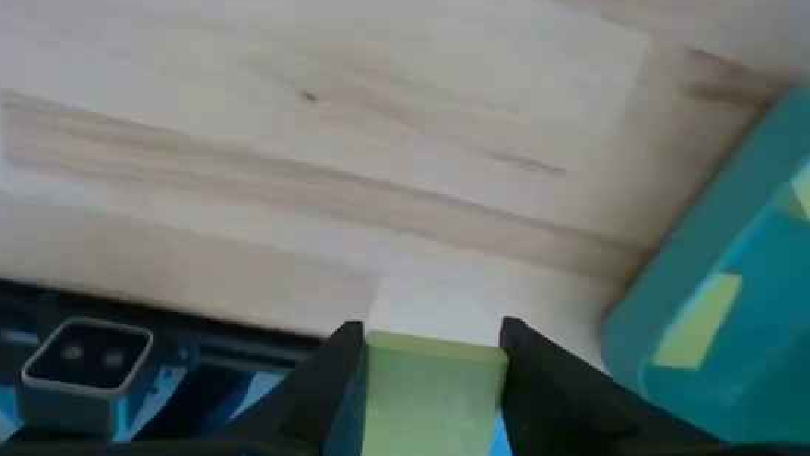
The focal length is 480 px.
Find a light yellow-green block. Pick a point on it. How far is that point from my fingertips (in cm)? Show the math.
Where the fingertips would meet: pixel (432, 340), depth ≈ 10.9 cm
Light yellow-green block: pixel (681, 349), depth ≈ 25.9 cm
Forward = object depth - fingertip depth = 25.9 - 10.9 = 15.0 cm
Right of the fingertips ≈ 15.2 cm
Down from the fingertips ≈ 3.1 cm
Straight-line distance = sqrt(forward^2 + right^2 + down^2) = sqrt(15.0^2 + 15.2^2 + 3.1^2) = 21.6 cm
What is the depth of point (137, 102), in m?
0.205
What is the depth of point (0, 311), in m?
0.237
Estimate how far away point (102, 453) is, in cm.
3.5
